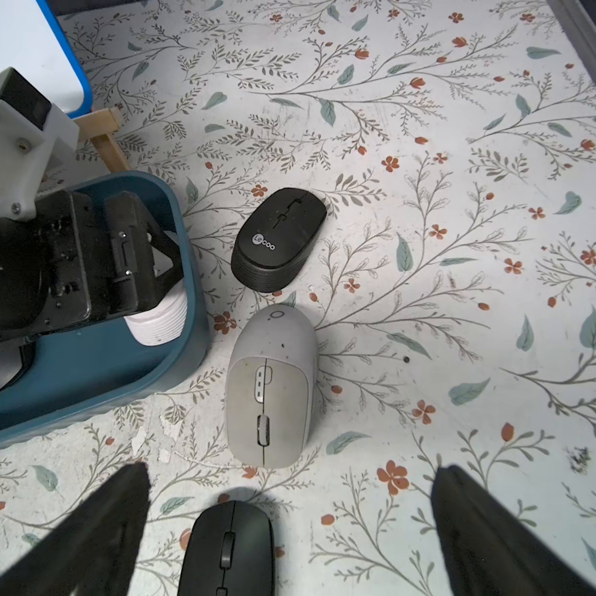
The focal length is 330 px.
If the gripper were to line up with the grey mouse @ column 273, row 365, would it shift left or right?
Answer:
Left
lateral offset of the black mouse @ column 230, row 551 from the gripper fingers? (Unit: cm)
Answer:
4.0 cm left
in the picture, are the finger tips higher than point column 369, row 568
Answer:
Yes
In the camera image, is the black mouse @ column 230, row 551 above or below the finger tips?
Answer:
Below
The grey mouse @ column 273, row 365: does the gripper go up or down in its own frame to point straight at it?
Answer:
Down
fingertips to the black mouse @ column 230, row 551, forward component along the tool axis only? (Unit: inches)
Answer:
Around 2.0 in
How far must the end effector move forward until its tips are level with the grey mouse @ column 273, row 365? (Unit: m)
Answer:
Around 0.116 m
